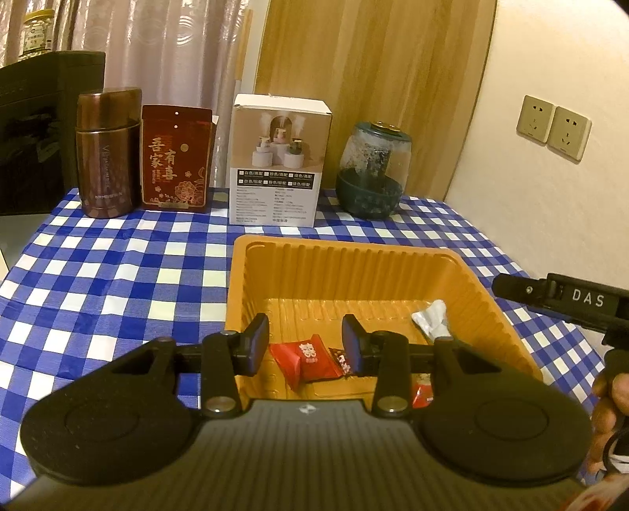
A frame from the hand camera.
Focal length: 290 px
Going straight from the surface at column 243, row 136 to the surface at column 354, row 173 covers 20.0 centimeters.
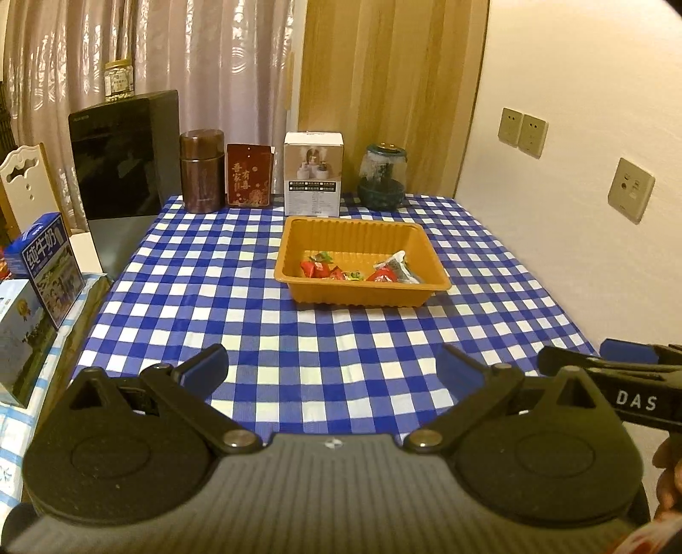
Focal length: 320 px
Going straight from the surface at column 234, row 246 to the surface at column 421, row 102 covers 61.8 centimeters.
